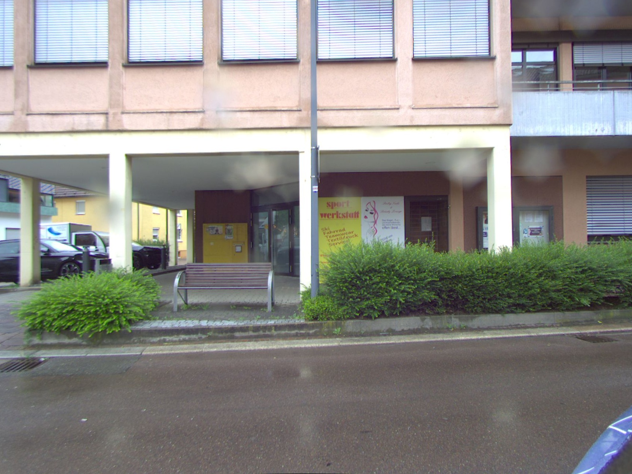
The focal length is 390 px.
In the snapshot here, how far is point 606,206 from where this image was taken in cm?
1092

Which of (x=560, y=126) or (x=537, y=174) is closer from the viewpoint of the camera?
(x=560, y=126)

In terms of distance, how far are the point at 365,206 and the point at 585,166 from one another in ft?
19.7

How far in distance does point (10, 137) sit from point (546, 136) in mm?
12058

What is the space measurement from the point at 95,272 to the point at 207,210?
7.86 meters

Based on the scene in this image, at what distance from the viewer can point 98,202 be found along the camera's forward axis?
125 feet

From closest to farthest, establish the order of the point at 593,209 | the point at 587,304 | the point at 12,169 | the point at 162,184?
the point at 587,304, the point at 12,169, the point at 593,209, the point at 162,184

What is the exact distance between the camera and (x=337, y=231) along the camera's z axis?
10836mm

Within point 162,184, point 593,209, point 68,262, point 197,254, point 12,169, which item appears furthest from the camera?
point 197,254

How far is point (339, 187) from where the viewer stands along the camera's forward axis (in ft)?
35.3

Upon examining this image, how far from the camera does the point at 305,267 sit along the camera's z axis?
7990 mm

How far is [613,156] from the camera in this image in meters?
10.8

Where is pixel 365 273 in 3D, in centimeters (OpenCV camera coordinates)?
(79, 57, 635)

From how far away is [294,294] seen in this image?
28.7ft

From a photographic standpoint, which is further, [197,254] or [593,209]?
[197,254]

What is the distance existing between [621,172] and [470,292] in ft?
24.6

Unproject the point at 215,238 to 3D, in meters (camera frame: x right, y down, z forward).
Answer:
(-3.60, 0.06, 13.95)

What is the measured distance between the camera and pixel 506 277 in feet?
22.3

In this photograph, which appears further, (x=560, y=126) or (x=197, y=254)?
(x=197, y=254)

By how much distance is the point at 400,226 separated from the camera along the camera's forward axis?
35.5ft

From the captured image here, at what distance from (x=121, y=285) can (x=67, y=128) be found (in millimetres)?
4152

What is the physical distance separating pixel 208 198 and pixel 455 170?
831cm

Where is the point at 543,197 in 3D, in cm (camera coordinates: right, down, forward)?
(614, -102, 1073)
